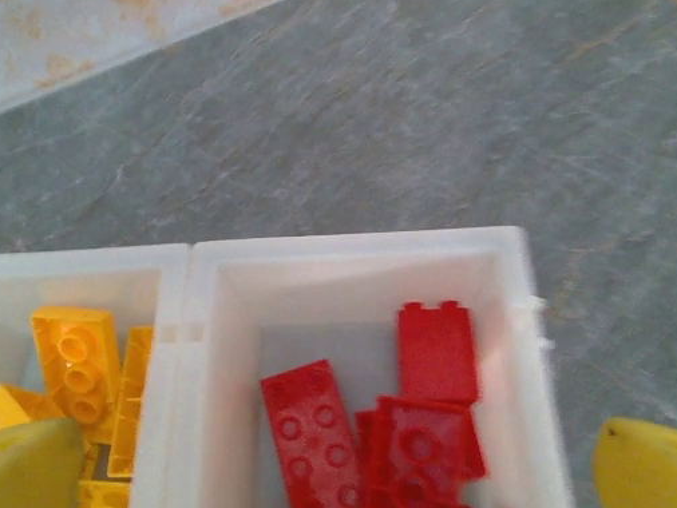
Which is more close to camera, the surface at (565, 301) or the red legos @ (407, 447)?
(A) the red legos @ (407, 447)
(B) the surface at (565, 301)
A
Camera-to-surface at (416, 198) range?
(A) 88.7 cm
(B) 28.5 cm
(C) 156.4 cm
(D) 50.3 cm
B
Has the surface at (141, 32) got more than 70 cm of space between it and the camera?
(A) No
(B) Yes
A
Estimate the camera's range to the surface at (646, 80).
(A) 30.6 cm
(B) 139.0 cm
(C) 296.3 cm
(D) 65.2 cm
A
How distant is the red legos @ (407, 447) from the surface at (616, 90)?
(A) 24.5 cm
(B) 45.9 cm
(C) 161.1 cm
(D) 86.0 cm
A
The surface at (470, 7) is how far from the camera?
(A) 69.2 cm
(B) 34.4 cm
B
